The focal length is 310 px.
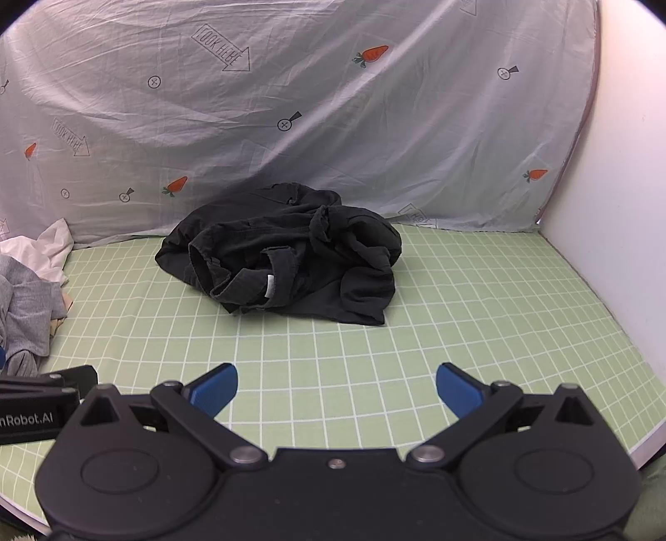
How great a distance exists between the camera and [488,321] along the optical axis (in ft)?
1.60

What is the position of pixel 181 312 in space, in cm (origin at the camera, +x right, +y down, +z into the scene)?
(-27.2, 4.4, 47.9)

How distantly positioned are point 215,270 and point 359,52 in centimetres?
50.4

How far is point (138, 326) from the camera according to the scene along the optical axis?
1.465 feet

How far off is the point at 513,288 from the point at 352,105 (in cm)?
50.0

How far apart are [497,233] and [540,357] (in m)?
0.42

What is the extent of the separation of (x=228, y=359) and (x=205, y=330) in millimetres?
75

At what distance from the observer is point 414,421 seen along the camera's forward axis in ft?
1.14

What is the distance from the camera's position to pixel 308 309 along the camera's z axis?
0.48 meters

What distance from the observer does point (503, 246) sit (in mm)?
692

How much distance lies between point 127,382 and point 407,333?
17.14 inches

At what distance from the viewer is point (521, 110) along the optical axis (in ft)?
1.81

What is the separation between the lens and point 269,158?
0.61m

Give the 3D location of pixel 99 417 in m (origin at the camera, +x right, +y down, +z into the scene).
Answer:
(-0.069, 0.038, 0.062)

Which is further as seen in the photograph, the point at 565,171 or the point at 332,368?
the point at 565,171

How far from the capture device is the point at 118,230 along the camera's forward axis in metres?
0.65

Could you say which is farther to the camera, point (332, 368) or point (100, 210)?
point (100, 210)

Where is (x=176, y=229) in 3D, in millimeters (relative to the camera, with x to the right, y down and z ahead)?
(-359, -126, 603)

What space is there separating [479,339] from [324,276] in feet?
0.90

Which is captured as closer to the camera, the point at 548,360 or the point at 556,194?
the point at 548,360

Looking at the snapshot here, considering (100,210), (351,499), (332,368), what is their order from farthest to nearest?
(100,210) > (332,368) > (351,499)

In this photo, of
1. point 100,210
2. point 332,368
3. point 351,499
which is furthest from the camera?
point 100,210

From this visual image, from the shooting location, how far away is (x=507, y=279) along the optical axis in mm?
587
